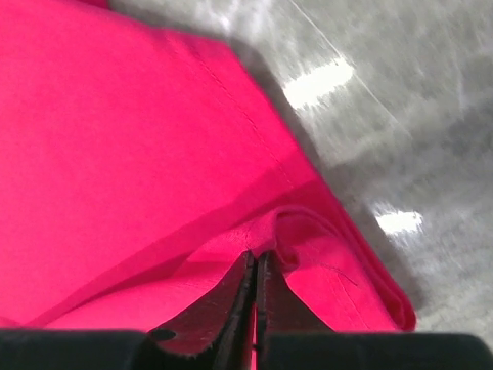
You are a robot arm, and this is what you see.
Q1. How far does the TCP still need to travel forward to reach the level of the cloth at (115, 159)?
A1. 7.2 cm

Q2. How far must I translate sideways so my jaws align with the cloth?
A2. Left 7.7 cm

